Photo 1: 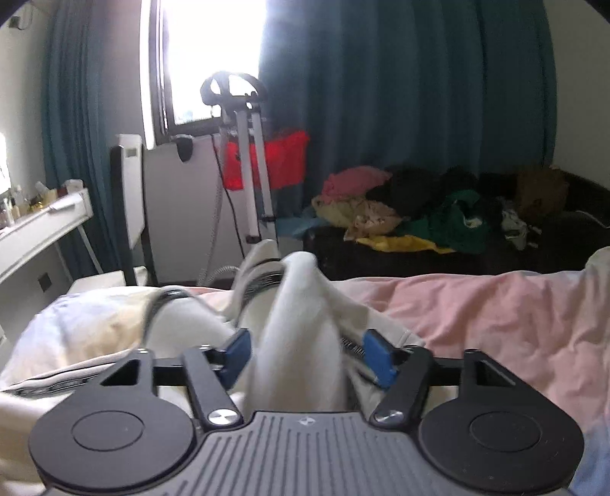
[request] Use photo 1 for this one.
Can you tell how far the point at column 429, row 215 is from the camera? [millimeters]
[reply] It's 929 mm away.
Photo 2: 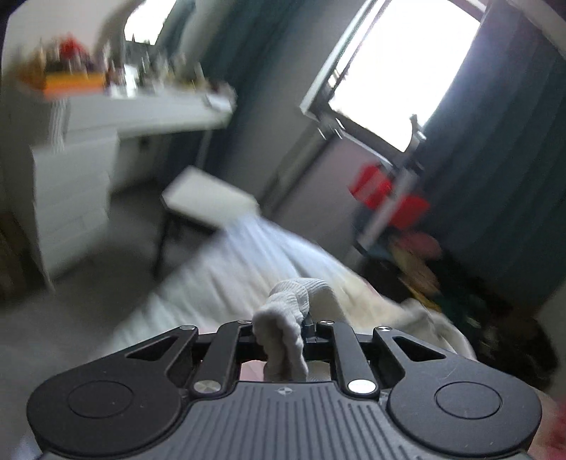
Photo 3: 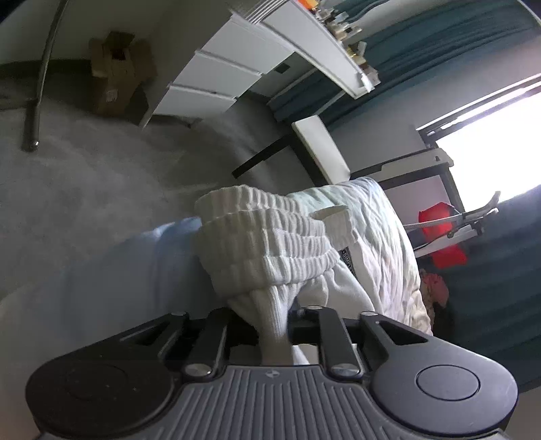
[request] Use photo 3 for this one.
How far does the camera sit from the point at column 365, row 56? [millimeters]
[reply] I'd estimate 1360 mm.
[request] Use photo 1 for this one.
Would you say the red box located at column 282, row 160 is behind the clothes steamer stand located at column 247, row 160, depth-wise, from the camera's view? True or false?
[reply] true
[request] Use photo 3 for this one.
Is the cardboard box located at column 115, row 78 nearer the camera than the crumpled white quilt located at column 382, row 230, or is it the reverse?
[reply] The closer one is the crumpled white quilt.
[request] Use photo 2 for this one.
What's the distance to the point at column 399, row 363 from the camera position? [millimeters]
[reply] The camera is 67 mm from the point at column 399, row 363.
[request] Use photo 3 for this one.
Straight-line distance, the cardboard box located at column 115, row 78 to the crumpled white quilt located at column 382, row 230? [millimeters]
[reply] The distance is about 989 mm.
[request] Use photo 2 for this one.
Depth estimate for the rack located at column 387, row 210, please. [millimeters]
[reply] It's roughly 1019 mm from the lens.
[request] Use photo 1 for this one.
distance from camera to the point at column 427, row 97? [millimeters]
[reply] Looks like 1087 mm.
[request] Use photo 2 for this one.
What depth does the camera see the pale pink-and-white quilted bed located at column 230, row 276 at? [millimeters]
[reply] 440 mm.
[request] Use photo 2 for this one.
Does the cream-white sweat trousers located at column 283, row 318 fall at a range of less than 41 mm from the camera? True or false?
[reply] false
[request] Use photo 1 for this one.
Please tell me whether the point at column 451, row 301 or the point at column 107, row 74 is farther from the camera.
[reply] I'd go with the point at column 107, row 74.
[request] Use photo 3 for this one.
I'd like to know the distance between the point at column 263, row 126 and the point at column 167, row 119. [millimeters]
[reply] I'd say 769 mm.
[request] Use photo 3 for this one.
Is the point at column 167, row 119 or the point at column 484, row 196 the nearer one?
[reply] The point at column 167, row 119, it seems.
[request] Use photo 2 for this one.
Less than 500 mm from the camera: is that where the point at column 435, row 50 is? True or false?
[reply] false
